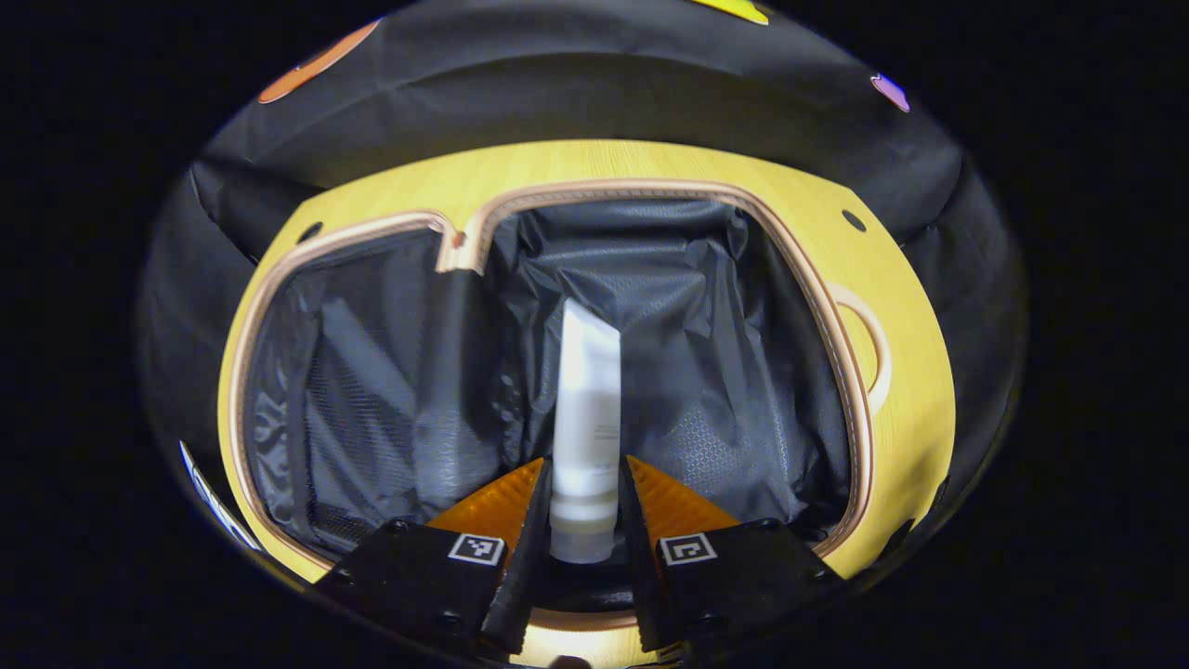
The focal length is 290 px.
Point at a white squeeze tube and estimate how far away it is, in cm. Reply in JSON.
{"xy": [583, 505], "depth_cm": 11.4}
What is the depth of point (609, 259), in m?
0.22
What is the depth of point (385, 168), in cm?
27.8
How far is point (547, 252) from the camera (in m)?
0.22
